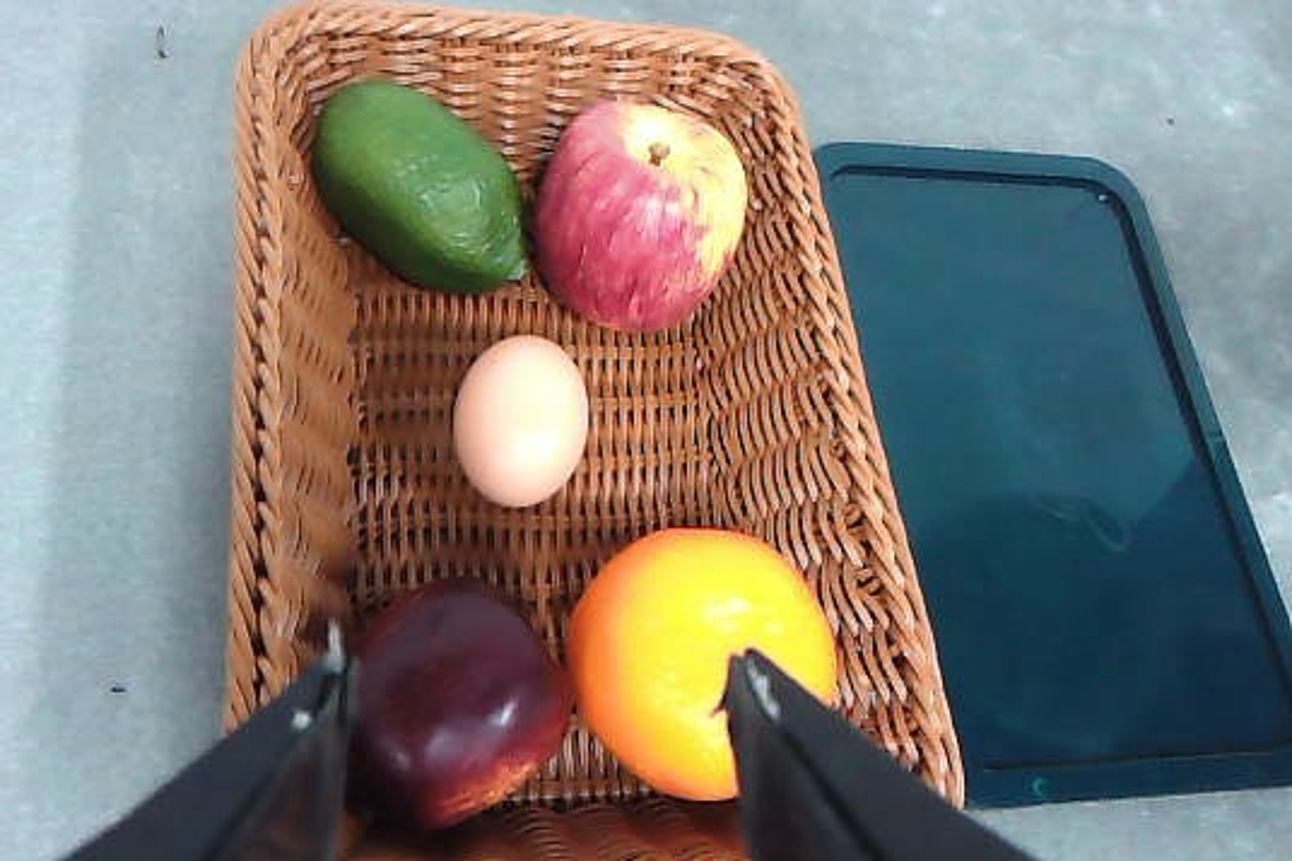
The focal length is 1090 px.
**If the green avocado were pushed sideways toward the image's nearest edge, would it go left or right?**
left

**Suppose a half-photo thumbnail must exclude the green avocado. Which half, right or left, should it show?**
right

